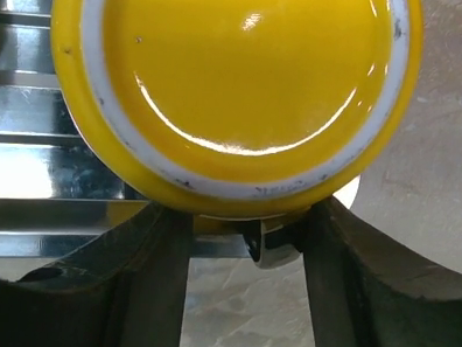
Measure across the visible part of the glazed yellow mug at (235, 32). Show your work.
Physical span: about 7.8 cm
Edge pixels: (53, 32), (421, 32)
Apparent span = 421 - 53 = 368 px
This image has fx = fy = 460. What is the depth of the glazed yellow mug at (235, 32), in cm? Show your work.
Depth = focal length * physical span / apparent span = 460 * 7.8 / 368 = 9.8 cm
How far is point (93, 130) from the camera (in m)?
0.09
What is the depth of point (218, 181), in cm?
9.7
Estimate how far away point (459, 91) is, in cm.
19.9
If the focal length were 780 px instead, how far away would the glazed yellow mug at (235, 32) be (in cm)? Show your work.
Depth = focal length * physical span / apparent span = 780 * 7.8 / 368 = 16.5 cm
